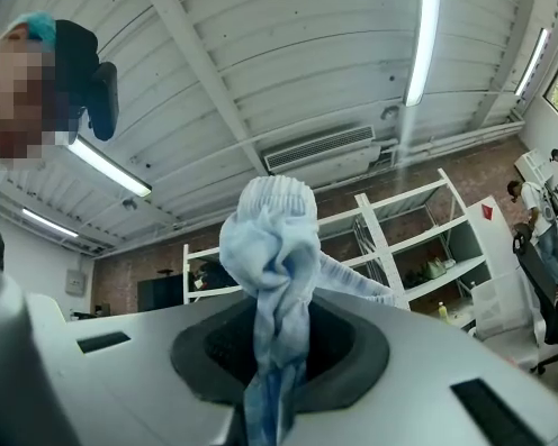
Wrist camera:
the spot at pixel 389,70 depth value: 44.4 in
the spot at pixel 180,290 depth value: 79.5 in
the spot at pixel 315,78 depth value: 48.4 in
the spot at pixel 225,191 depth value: 104.7 in
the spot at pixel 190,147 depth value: 67.8 in
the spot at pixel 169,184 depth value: 89.0 in
